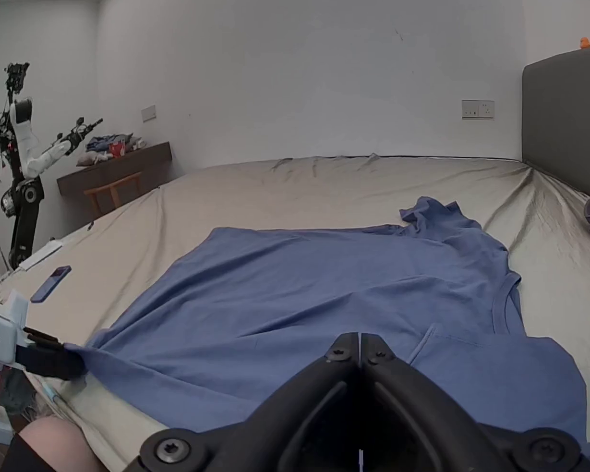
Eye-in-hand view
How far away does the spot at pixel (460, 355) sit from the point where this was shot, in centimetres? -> 25.0
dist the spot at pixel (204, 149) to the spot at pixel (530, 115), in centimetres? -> 192.5
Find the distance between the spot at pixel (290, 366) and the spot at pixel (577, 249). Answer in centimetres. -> 55.7
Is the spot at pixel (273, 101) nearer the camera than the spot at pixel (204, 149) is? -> Yes
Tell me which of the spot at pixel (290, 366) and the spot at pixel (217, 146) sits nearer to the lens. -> spot at pixel (290, 366)
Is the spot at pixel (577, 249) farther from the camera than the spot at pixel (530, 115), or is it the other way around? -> spot at pixel (530, 115)
